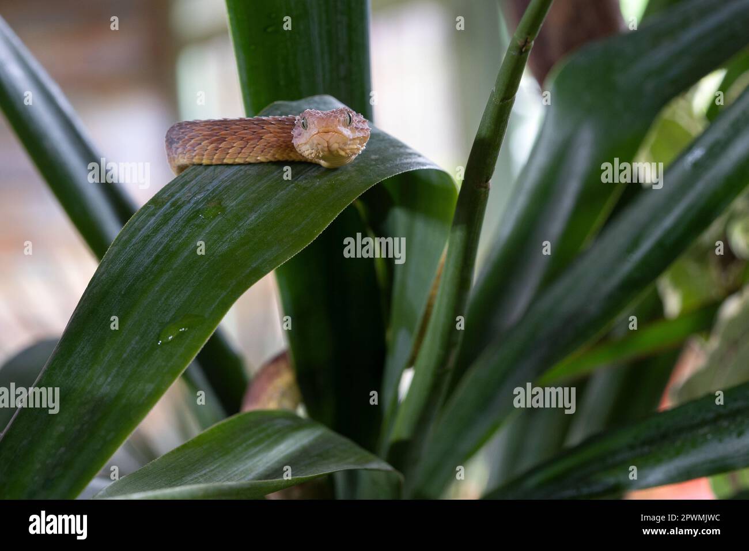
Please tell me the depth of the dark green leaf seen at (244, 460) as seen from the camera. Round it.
27 cm from the camera.

